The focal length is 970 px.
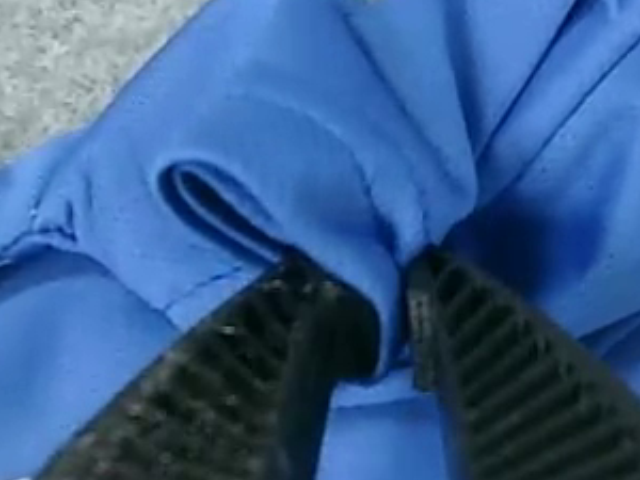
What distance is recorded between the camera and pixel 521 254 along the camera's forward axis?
150mm

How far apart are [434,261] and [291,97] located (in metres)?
0.031

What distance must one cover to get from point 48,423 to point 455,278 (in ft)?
0.232

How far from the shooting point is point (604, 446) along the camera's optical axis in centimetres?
9.5

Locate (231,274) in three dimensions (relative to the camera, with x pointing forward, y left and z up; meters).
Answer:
(0.143, 0.013, -0.005)

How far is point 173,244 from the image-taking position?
146mm

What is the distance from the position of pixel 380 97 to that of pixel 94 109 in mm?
57

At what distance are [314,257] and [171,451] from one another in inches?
1.55

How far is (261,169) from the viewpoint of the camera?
0.437 ft

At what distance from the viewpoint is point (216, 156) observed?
0.436 feet

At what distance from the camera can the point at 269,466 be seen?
9.8cm

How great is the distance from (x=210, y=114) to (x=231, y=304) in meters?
0.031

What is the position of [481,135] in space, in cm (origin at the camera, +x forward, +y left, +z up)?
(14.8, -2.5, 1.6)

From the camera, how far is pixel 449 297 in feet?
0.420

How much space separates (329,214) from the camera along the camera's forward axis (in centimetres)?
13.4

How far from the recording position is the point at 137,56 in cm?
17.4

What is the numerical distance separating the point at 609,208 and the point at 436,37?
38 millimetres

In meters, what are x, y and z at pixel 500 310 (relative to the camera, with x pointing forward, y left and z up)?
(0.119, -0.022, -0.009)
